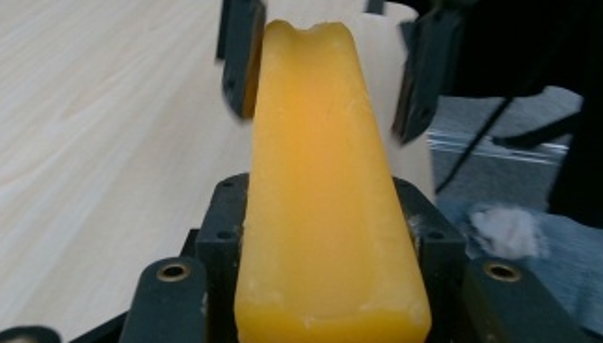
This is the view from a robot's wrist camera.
How much extra depth does pixel x=30, y=79 have over pixel x=133, y=286?

Approximately 12.2 centimeters.

Is the bar at pixel x=328, y=224 nearer than 3 centimeters to the camera or not?

No.

Report the depth value at pixel x=213, y=267.

Approximately 7.6 centimeters.

Which is nearer in depth, pixel x=62, y=215 or pixel x=486, y=164?

Pixel x=62, y=215.

